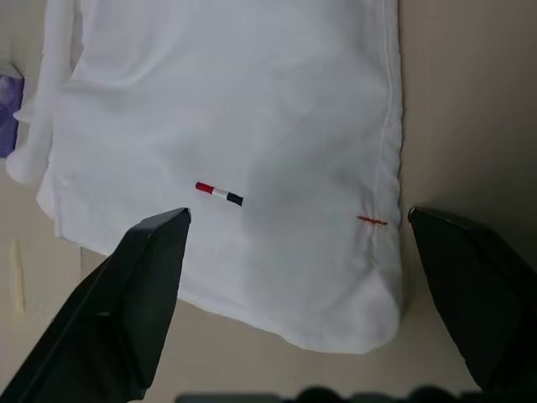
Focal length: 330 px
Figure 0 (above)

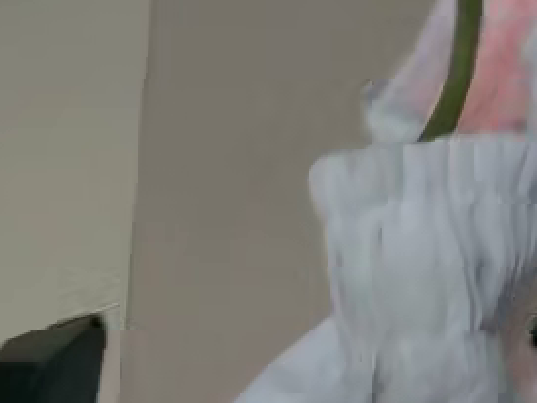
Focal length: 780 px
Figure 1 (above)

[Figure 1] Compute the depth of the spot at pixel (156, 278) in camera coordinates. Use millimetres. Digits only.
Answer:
353
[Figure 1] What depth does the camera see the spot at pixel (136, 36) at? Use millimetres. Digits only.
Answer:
492
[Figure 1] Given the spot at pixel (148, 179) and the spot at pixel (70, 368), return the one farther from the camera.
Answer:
spot at pixel (148, 179)
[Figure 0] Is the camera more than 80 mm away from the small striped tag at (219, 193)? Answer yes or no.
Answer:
Yes
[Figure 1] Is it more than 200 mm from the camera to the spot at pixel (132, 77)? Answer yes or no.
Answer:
Yes
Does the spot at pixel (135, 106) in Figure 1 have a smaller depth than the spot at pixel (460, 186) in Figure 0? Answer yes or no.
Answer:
No
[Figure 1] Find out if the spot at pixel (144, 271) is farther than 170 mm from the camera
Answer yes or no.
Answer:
Yes
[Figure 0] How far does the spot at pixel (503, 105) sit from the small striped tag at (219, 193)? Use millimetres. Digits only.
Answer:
98
